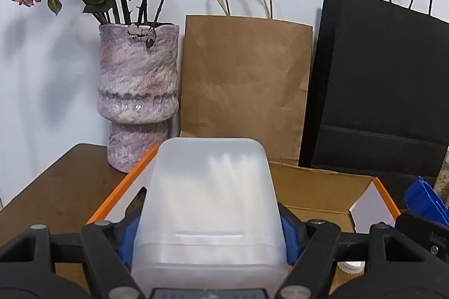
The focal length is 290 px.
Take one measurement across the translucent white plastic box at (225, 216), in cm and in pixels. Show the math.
True size ≈ 5.8 cm
Endpoints: (141, 216), (279, 216)
Apparent size = 279 - 141 = 138 px
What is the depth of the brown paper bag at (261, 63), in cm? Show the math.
True size ≈ 20.7 cm
Endpoints: (183, 55), (309, 69)
Apparent size = sqrt((309 - 183)^2 + (69 - 55)^2) = 127 px
Distance = focal length * true size / apparent size = 290 * 20.7 / 127 = 47.3 cm
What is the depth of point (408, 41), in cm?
35.3
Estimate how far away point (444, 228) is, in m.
0.111
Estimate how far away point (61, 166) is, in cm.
47.7
